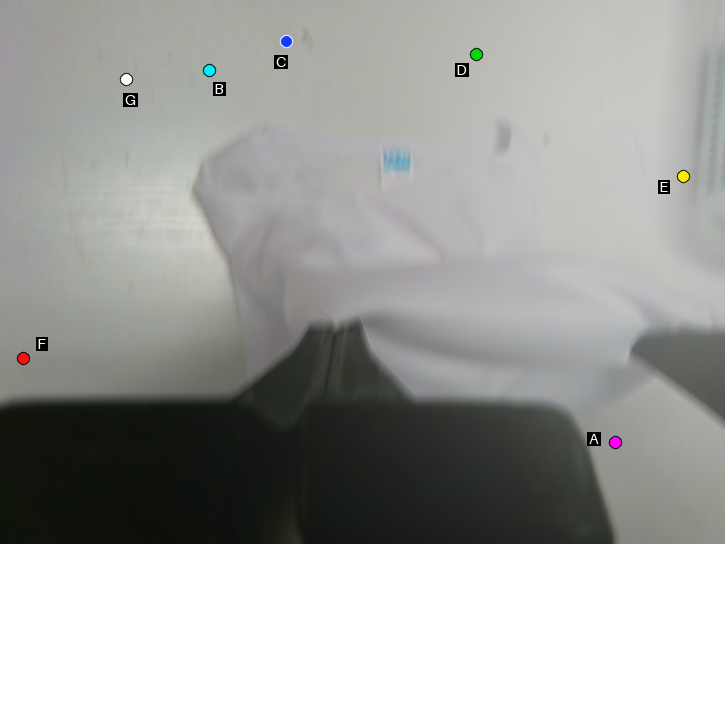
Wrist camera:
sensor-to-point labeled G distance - 25.7 cm
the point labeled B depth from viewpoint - 27.2 cm
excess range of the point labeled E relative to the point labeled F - 17.7 cm
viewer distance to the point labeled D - 33.8 cm
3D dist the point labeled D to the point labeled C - 14.8 cm
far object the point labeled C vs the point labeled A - the point labeled A
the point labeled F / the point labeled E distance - 54.0 cm
